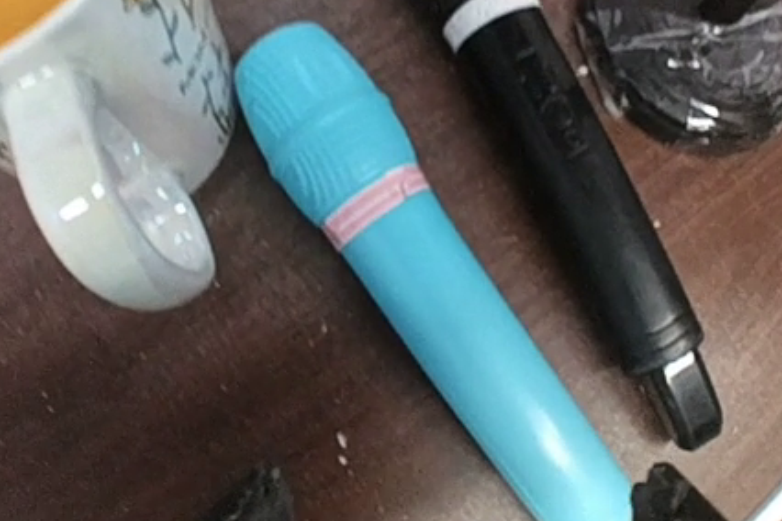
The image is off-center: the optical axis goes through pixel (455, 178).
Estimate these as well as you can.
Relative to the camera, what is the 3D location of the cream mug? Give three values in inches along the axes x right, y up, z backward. (-3.0, 1.0, -4.1)
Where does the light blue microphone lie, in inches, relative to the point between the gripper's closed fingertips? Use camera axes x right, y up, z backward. (-1.5, 2.5, -3.5)
